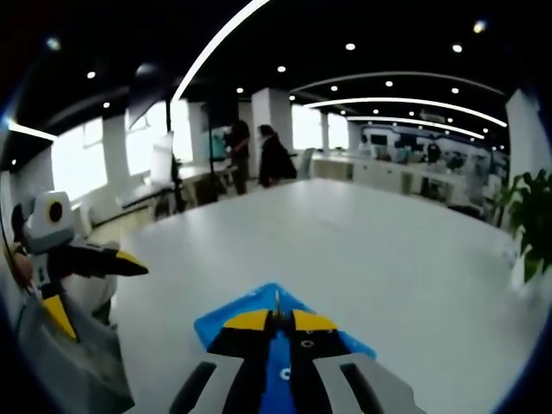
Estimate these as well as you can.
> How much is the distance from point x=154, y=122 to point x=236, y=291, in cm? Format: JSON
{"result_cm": 416}
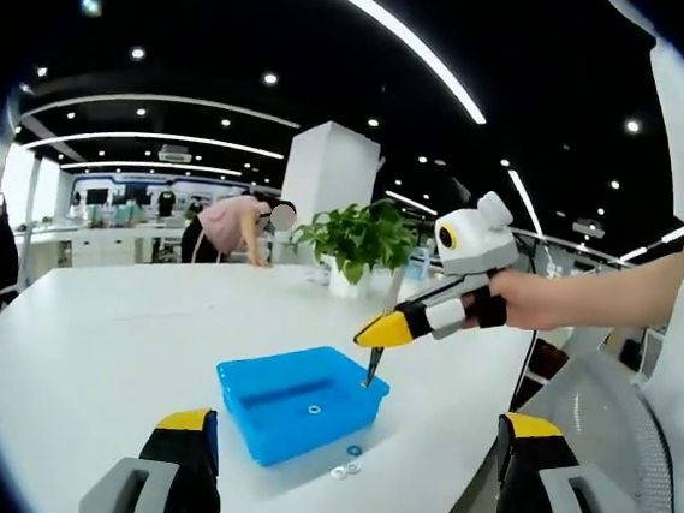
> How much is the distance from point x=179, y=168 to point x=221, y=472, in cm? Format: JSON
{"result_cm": 565}
